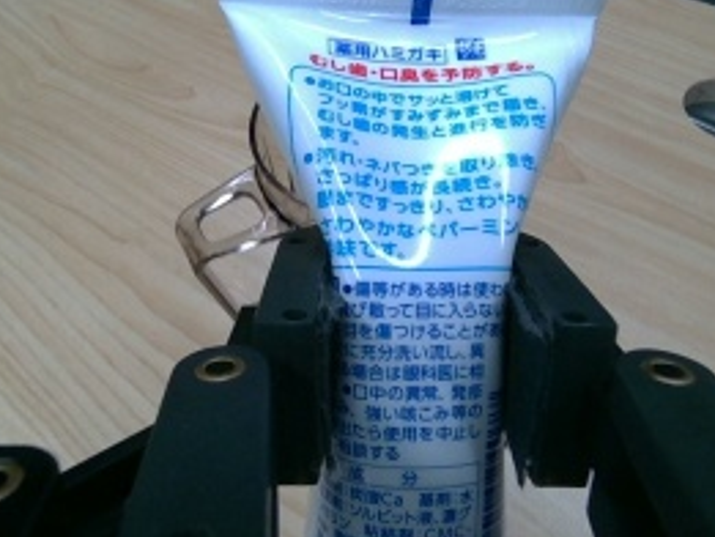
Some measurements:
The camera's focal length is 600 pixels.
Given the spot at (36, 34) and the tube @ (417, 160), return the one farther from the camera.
the spot at (36, 34)

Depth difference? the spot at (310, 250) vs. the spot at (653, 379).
2.5 centimeters

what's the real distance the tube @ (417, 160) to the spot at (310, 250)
2.2 centimeters

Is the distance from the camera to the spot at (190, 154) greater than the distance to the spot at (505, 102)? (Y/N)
Y

